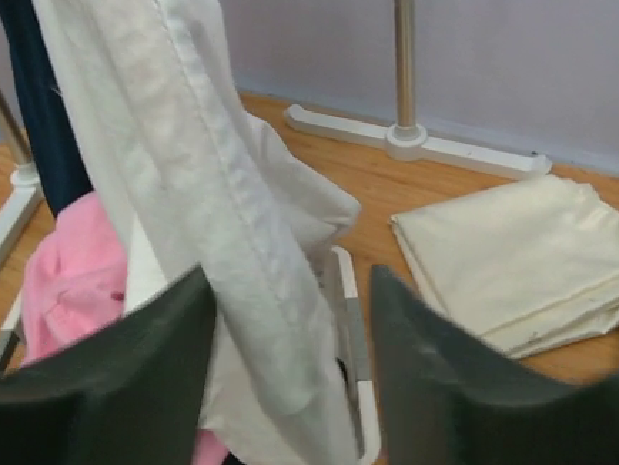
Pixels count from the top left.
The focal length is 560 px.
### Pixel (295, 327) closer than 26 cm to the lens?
yes

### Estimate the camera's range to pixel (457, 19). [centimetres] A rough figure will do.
70 cm or so.

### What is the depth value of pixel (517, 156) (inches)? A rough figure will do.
About 27 in from the camera.

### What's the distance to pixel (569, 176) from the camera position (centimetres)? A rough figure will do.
It's roughly 69 cm from the lens.

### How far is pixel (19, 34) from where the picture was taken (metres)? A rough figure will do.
I'd estimate 0.35 m.

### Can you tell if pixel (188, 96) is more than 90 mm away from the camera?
yes

